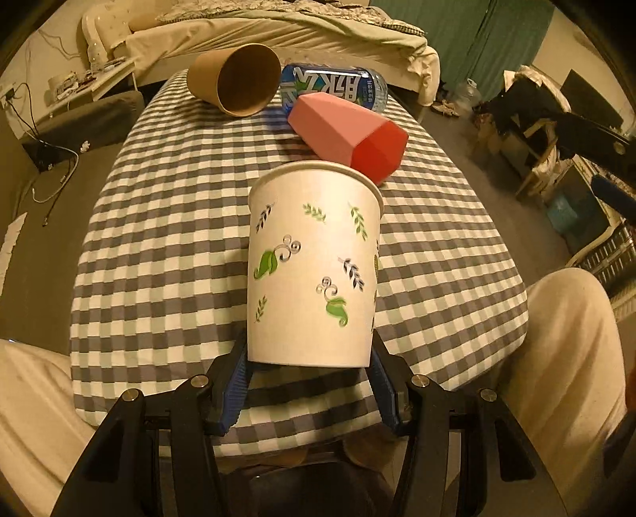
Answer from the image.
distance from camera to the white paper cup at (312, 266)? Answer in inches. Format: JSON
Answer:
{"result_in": 3.3}
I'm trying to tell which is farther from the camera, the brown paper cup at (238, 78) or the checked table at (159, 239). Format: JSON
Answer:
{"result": "brown paper cup"}
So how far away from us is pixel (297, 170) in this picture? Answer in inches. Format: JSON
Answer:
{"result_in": 3.8}
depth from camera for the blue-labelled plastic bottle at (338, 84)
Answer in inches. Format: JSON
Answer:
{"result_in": 7.5}
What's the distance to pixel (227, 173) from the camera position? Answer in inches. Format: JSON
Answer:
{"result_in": 7.0}
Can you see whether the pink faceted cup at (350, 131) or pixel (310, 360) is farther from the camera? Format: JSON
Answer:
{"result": "pink faceted cup at (350, 131)"}
